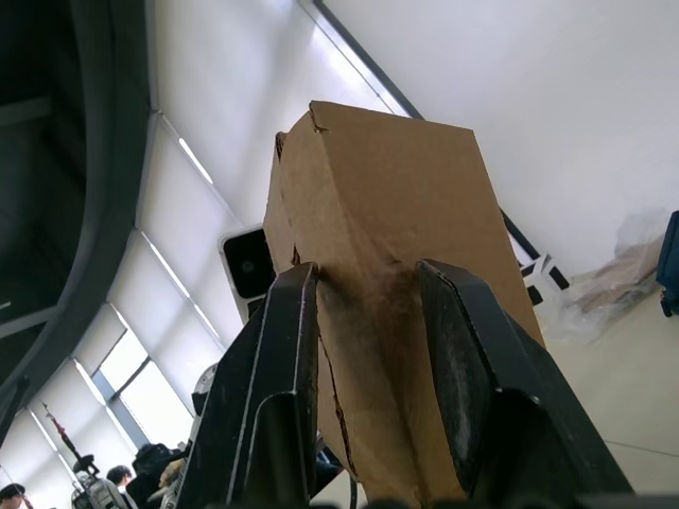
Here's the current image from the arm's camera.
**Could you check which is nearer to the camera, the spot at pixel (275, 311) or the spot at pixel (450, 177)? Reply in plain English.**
I'd say the spot at pixel (275, 311).

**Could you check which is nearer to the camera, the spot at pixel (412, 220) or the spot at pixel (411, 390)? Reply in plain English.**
I'd say the spot at pixel (411, 390).

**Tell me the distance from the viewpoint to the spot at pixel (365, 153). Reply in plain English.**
The camera is 4.3 inches from the spot at pixel (365, 153).

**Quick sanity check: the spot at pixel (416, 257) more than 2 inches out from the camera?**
yes

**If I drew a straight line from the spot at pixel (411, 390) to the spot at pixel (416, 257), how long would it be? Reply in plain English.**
Roughly 1.3 inches in a straight line.

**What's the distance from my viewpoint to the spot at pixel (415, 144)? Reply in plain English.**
I'd say 4.7 inches.

